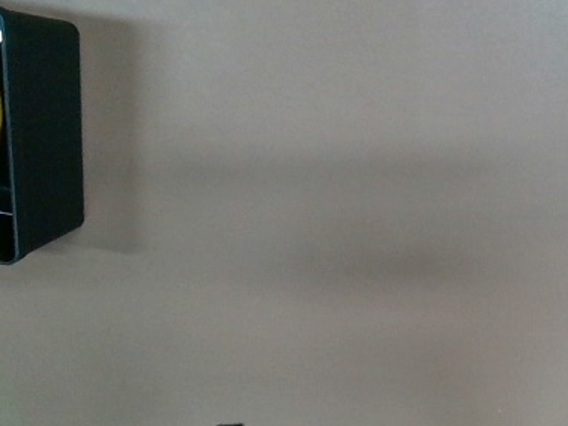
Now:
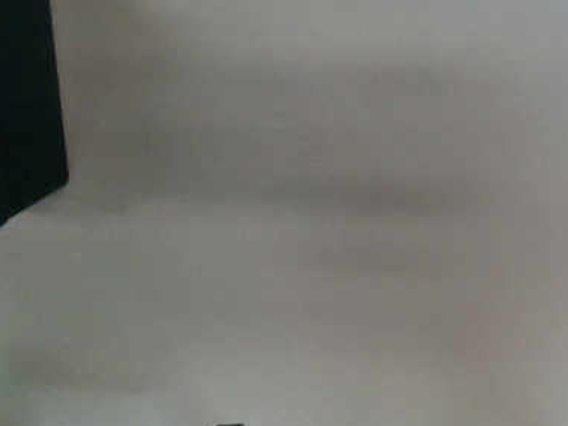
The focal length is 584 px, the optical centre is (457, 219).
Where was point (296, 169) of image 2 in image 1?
[293, 211]
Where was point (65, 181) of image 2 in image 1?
[81, 222]
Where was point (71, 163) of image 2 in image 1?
[87, 208]
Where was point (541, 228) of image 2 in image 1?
[519, 263]
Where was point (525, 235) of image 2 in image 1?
[504, 271]
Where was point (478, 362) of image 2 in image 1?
[464, 396]
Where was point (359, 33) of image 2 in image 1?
[352, 88]
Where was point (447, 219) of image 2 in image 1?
[431, 256]
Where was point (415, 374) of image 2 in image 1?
[403, 409]
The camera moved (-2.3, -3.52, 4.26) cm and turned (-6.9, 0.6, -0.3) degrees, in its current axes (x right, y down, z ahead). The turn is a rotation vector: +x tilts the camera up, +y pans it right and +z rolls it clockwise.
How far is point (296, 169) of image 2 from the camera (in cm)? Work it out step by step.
In image 1: (293, 211)
Lens distortion: small
With the camera's turn undone = (293, 211) rotated by (6.9, -0.6, 0.3) degrees = (285, 139)
Parallax in y = 139 - 169 = -30 px
Pixels from centre = 139 - 219 = -80 px
Depth = (focal length · move down - pixels from centre · move ahead) / parallax = (584 · (-3.52) - (-80) · 4.26) / (-30) = (-2055.68 - (-340.8)) / (-30) = -1714.88 / (-30) = 57.2 cm
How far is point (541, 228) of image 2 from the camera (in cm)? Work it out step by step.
In image 1: (519, 263)
Lens distortion: small
With the camera's turn undone = (519, 263) rotated by (6.9, -0.6, 0.3) degrees = (513, 193)
Parallax in y = 193 - 228 = -35 px
Pixels from centre = 193 - 219 = -26 px
Depth = (focal length · move down - pixels from centre · move ahead) / parallax = (584 · (-3.52) - (-26) · 4.26) / (-35) = (-2055.68 - (-110.76)) / (-35) = -1944.92 / (-35) = 55.6 cm
